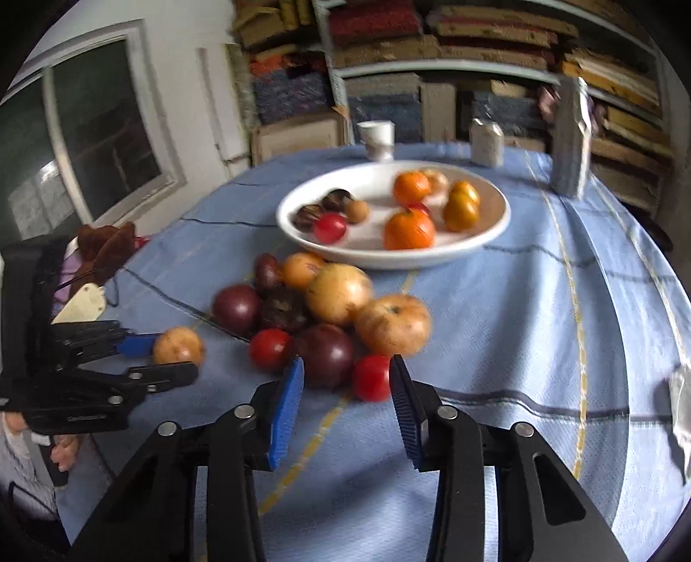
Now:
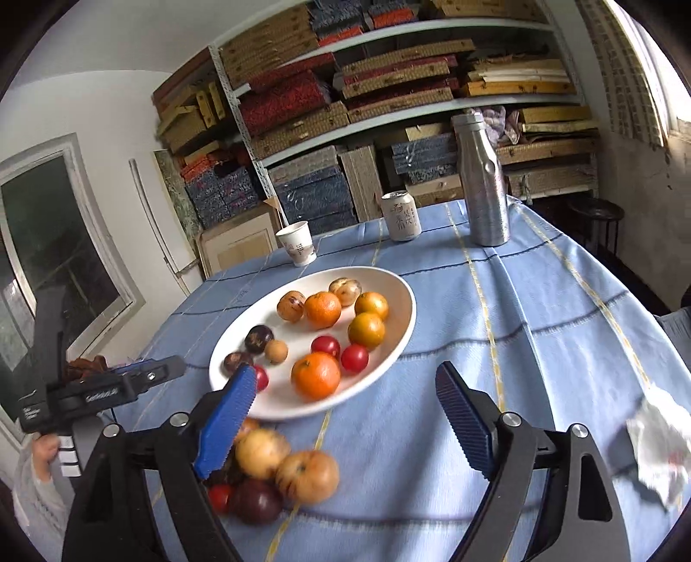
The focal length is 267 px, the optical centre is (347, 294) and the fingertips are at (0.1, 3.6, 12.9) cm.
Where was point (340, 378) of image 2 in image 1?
[436, 235]
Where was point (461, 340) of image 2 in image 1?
[542, 249]
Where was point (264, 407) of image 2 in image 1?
[345, 249]
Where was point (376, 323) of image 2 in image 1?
[472, 205]
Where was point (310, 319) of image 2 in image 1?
[397, 191]
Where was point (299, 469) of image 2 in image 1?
[390, 309]
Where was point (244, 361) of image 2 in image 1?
[319, 215]
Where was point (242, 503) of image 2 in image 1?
[304, 355]
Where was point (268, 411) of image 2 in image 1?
[351, 251]
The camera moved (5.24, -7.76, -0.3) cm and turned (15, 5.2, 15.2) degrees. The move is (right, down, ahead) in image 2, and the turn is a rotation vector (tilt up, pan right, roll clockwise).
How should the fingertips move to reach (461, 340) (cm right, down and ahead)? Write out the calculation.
Same point in image 1: (542, 249)
Lens distortion: too large to triangulate
Depth ≈ 24.2 cm
Right of the camera ≈ 11.1 cm
Down from the camera ≈ 4.5 cm
From the fingertips = (right, down, depth) − fingertips = (11.1, 4.5, 24.2) − (0.1, 3.6, 12.9) = (11.0, 0.9, 11.3) cm
Between the fingers? no
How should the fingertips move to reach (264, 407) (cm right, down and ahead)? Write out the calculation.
Same point in image 1: (345, 249)
Lens distortion: too large to triangulate
Depth ≈ 23.7 cm
Right of the camera ≈ -8.2 cm
Down from the camera ≈ 11.0 cm
From the fingertips = (right, down, depth) − fingertips = (-8.2, 11.0, 23.7) − (0.1, 3.6, 12.9) = (-8.3, 7.4, 10.8) cm
Between the fingers? no
